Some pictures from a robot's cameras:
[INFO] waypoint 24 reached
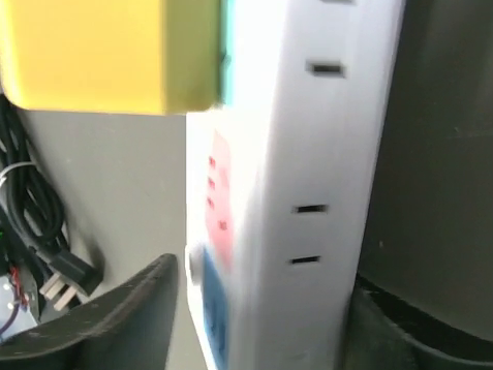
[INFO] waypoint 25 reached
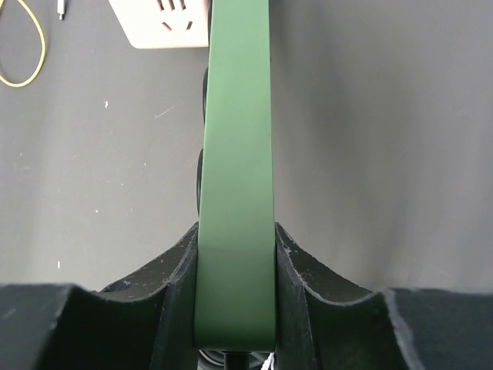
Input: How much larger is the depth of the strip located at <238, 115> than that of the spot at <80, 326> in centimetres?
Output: Depth difference is 8.6 cm.
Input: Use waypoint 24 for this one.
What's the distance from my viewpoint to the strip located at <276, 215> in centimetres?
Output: It's roughly 9.1 cm from the lens.
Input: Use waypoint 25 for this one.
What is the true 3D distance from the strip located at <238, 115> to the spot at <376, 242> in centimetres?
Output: About 12.5 cm.
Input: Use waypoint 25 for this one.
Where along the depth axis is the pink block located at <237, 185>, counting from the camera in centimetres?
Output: Roughly 11.5 cm.
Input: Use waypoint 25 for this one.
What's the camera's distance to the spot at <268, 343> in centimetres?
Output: Looks like 9.8 cm.
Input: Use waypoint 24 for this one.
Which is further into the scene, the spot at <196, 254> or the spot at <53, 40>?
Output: That's the spot at <196, 254>.
